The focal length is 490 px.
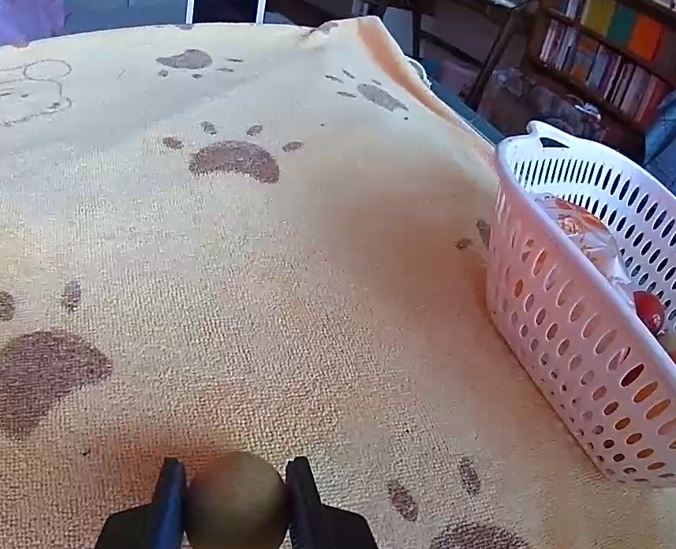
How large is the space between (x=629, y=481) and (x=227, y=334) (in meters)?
0.165

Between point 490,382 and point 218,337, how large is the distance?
0.359 ft

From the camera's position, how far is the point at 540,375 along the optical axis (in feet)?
0.597

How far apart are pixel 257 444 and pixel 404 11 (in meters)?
3.414

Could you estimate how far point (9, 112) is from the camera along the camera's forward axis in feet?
0.822

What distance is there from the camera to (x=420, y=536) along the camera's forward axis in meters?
0.135

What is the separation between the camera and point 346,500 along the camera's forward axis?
0.138m

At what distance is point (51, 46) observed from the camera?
1.066ft

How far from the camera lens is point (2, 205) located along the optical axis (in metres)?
0.183

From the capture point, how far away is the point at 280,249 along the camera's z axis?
0.681 feet

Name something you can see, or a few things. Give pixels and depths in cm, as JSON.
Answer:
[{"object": "wrapped orange fruit", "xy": [583, 233], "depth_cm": 15.9}, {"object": "red tomato", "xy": [649, 308], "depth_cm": 22.6}, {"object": "yellow paw-print towel", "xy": [81, 221], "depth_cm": 18.9}, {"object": "white perforated basket", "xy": [594, 332], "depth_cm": 14.3}, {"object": "round brown kiwi", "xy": [237, 512], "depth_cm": 10.1}]

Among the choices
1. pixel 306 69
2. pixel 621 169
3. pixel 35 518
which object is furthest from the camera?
pixel 306 69

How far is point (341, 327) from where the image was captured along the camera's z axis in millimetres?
186

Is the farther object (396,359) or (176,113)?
(176,113)

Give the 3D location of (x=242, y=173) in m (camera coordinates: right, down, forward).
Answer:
(-0.046, -0.051, 0.238)

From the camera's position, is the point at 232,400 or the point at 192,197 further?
the point at 192,197

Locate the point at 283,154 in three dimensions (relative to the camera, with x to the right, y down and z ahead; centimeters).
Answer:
(-2.8, -6.6, 26.0)
